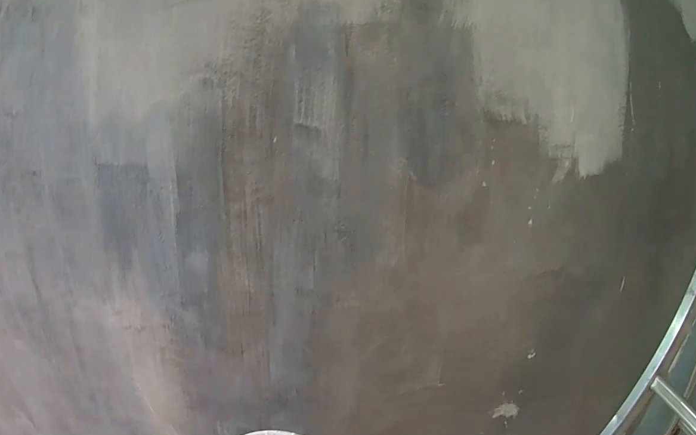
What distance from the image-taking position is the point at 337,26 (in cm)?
40.3

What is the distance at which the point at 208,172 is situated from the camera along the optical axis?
41.8cm

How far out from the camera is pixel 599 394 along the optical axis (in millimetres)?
769

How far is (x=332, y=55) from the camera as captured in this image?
411 mm

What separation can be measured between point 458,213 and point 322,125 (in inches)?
8.93

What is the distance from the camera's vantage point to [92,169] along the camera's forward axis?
38.1 cm

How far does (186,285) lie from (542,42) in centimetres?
62.7

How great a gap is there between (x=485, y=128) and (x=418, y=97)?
0.360ft

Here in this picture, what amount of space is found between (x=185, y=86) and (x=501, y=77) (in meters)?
0.414

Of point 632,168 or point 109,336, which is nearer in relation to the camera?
point 109,336

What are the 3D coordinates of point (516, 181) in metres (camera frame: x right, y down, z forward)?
(0.254, -0.058, 0.513)

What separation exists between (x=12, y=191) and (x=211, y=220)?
310 millimetres

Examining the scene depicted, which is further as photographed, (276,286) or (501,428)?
(501,428)

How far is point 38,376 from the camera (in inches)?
16.65

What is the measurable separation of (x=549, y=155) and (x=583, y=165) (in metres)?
0.088

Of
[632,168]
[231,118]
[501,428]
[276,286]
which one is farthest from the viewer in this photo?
[501,428]

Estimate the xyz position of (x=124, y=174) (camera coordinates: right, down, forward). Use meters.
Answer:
(-0.274, -0.059, 0.394)

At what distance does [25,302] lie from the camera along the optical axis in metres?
0.393

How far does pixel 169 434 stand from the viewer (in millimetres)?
506

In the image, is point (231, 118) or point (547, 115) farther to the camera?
point (547, 115)

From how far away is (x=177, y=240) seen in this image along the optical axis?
433mm

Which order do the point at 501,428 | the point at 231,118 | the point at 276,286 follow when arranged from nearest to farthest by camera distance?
the point at 231,118, the point at 276,286, the point at 501,428

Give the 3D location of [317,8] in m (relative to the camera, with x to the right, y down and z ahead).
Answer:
(-0.032, -0.252, 0.390)
